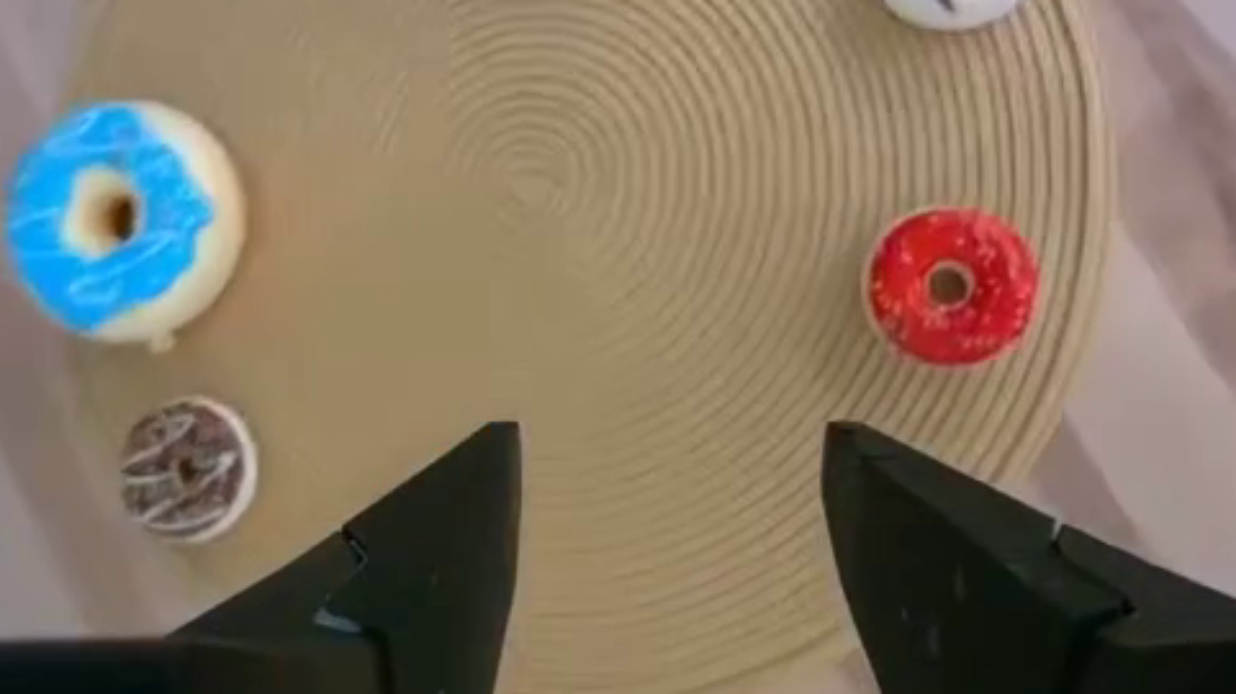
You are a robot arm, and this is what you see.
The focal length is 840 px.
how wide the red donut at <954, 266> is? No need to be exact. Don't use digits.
two inches
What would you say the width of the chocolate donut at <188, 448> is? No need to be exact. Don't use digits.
two inches
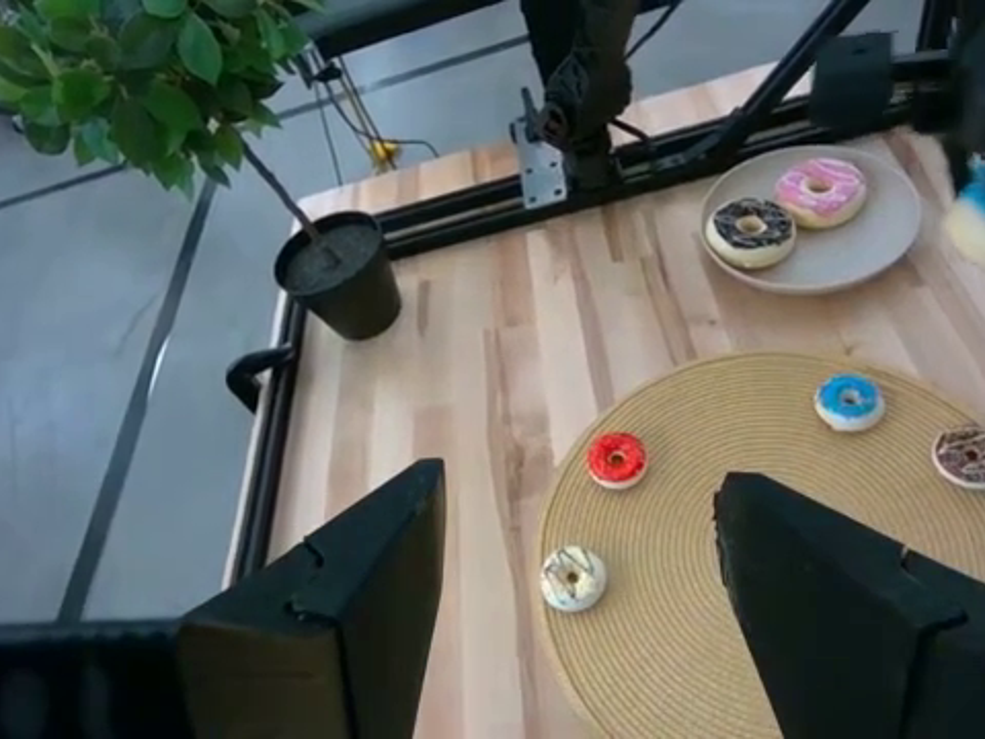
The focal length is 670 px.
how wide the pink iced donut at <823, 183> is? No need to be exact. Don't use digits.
three inches
